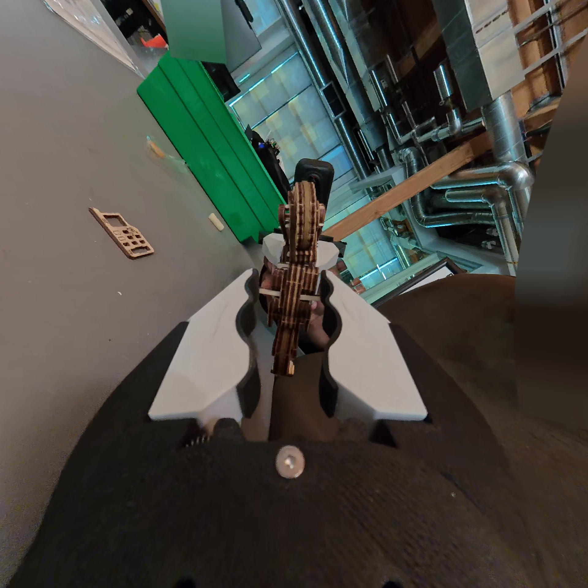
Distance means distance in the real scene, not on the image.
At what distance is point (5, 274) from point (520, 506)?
0.175 m

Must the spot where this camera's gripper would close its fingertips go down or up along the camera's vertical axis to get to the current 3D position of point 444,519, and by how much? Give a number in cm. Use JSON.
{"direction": "down", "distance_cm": 5.4}

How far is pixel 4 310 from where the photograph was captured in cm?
9.4

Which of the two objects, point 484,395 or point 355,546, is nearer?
point 355,546

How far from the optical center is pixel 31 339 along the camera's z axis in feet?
0.315

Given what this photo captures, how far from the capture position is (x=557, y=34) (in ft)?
6.592

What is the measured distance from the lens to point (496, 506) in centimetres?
4.8

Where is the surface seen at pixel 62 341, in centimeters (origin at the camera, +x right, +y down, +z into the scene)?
(-9.9, 2.0, 10.5)

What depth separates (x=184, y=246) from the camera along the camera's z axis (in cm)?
24.6

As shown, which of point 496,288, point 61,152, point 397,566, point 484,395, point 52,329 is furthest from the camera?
point 496,288

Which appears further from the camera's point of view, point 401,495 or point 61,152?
point 61,152

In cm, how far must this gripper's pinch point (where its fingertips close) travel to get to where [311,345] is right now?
24.0

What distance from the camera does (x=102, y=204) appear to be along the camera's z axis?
17.3 centimetres

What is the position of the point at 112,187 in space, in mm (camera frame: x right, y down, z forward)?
(-142, -83, 192)

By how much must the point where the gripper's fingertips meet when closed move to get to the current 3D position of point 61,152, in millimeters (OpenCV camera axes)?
(-154, -79, 11)

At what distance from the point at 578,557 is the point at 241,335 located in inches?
7.67

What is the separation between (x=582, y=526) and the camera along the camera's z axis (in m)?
0.126

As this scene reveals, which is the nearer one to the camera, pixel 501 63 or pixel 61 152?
pixel 61 152

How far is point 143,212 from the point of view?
21.3 centimetres

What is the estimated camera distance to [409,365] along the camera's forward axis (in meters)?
0.076

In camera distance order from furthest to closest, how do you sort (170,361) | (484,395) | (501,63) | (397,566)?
(501,63) → (484,395) → (170,361) → (397,566)

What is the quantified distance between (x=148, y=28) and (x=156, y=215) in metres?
2.857

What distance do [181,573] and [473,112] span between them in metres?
3.553

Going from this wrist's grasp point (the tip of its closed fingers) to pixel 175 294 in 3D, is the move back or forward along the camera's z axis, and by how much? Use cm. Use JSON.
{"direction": "forward", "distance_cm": 4.1}

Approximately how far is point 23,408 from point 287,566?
102mm

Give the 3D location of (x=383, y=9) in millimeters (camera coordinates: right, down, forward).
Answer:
(1195, -3803, 3292)

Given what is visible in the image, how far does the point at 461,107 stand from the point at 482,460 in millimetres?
3482
